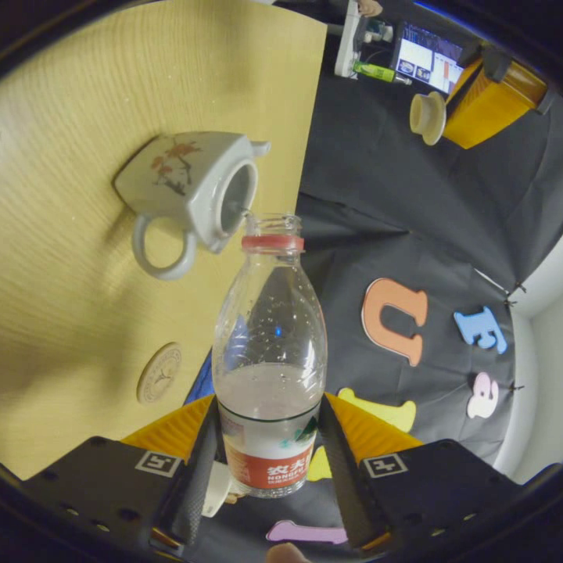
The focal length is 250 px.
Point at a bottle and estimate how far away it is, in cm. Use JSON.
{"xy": [270, 346], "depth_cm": 10.7}
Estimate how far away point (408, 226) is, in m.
0.94
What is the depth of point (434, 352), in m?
0.73
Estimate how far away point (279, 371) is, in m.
0.11
